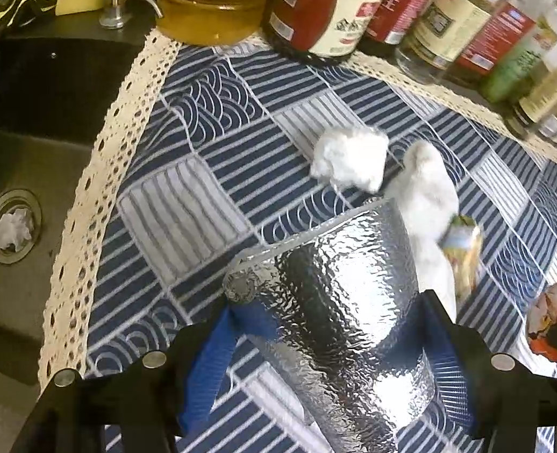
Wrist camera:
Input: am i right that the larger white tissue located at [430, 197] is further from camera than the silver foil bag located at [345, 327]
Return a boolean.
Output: true
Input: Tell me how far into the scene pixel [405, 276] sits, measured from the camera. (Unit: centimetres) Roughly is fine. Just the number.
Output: 10
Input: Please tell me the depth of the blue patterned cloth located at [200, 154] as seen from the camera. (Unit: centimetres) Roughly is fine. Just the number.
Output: 24
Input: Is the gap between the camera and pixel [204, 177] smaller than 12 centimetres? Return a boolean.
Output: false
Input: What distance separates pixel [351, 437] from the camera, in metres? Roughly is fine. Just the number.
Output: 0.10
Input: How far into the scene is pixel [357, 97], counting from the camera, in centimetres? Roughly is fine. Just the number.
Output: 31
